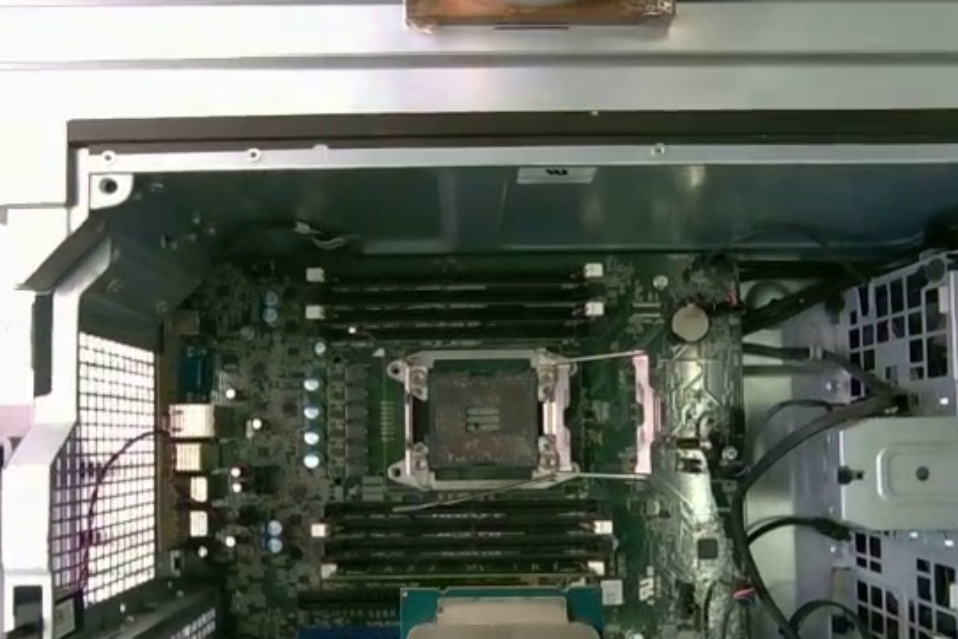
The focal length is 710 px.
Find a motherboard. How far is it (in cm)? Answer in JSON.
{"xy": [443, 422], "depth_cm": 38.1}
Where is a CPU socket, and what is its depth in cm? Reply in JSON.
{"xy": [484, 420], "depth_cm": 38.1}
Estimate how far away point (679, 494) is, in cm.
38.3
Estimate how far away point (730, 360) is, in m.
0.386
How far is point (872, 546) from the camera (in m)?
0.371
